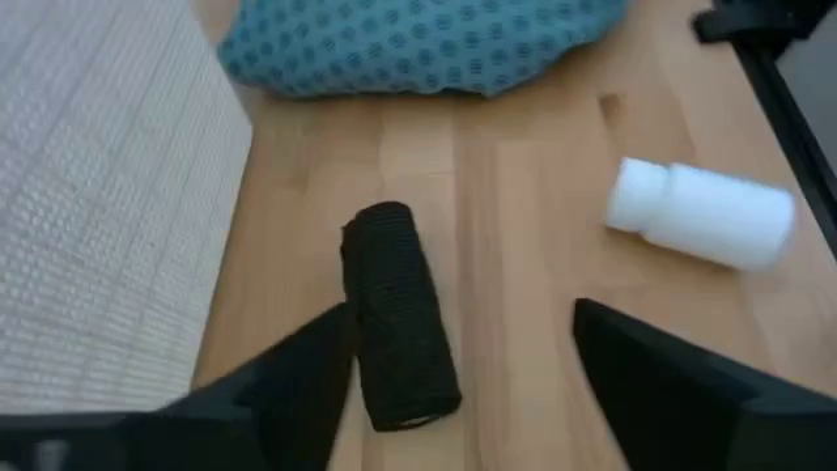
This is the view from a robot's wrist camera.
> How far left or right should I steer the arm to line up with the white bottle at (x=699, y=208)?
My estimate is 0.109 meters to the right.
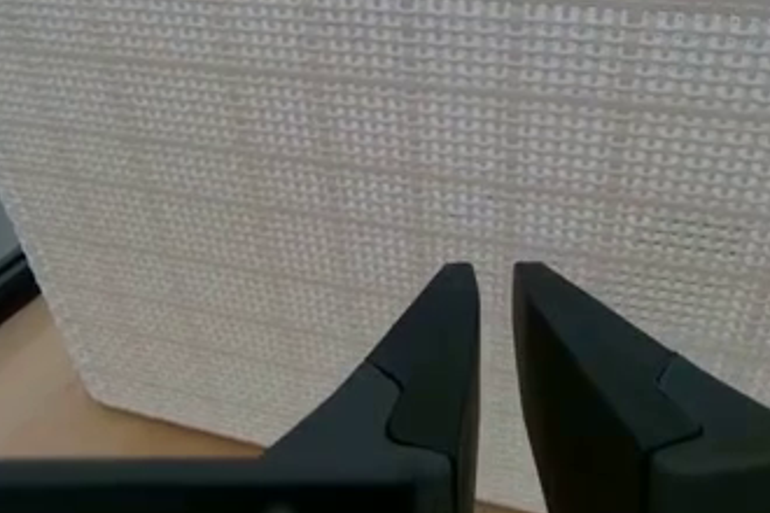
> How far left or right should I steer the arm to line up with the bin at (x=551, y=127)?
My estimate is 0.022 meters to the right.
